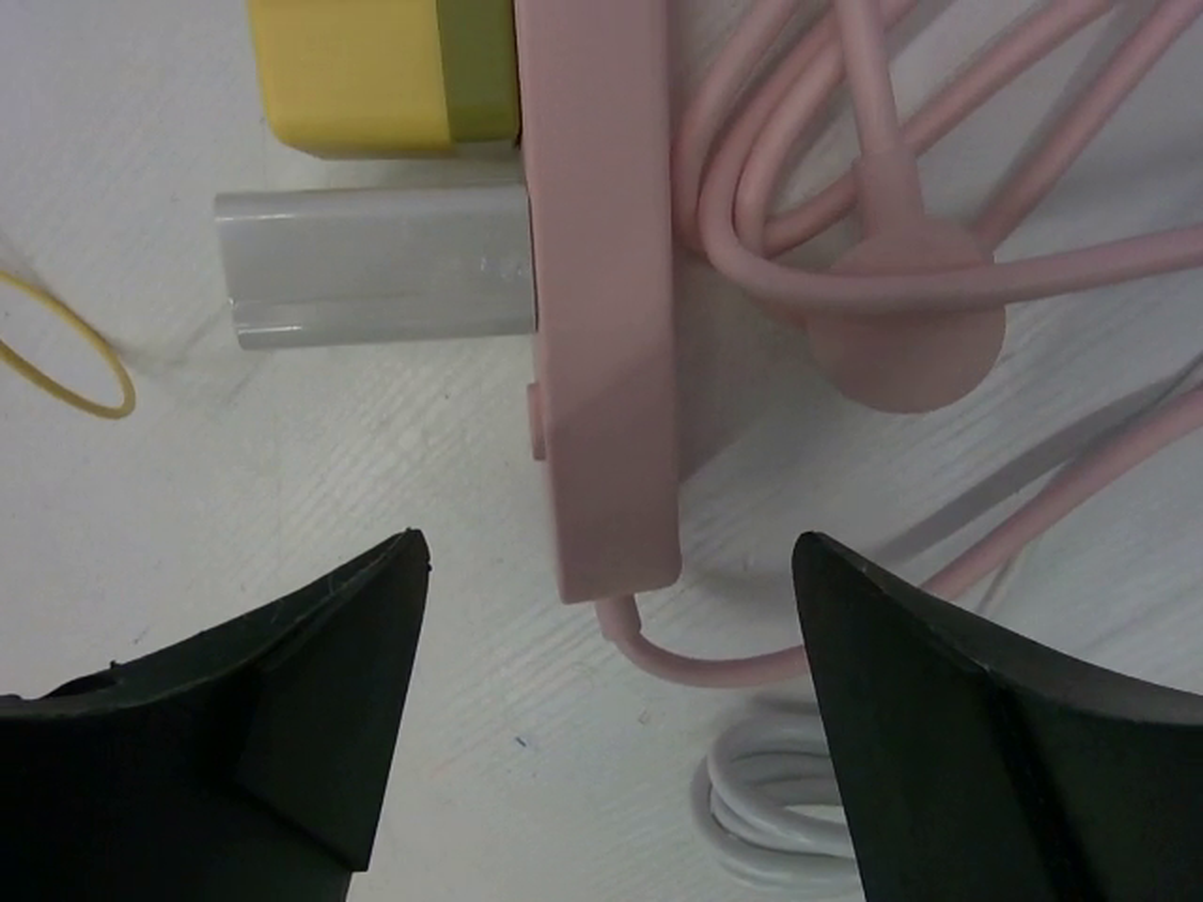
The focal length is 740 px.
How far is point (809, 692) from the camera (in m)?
0.208
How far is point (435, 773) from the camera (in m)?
0.248
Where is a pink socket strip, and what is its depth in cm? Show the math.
Location: (602, 282)
Edges: (538, 301), (671, 298)
Span in the image = √((671 - 538)² + (301 - 298)²) = 133 px
Actual span ≈ 2.5 cm
Distance = focal length × actual span / span in the image = 740 × 2.5 / 133 = 13.9 cm
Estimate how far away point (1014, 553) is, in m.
0.167
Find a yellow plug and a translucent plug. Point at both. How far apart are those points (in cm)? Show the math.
Yellow plug: pixel (367, 76), depth ≈ 12.5 cm
Translucent plug: pixel (367, 264), depth ≈ 13.0 cm
Difference in the image plane ≈ 3.1 cm
Depth difference = 13.0 - 12.5 = 0.5 cm
Distance = √(difference in the image plane² + depth difference²) = √(3.1² + 0.5²) = 3.1 cm
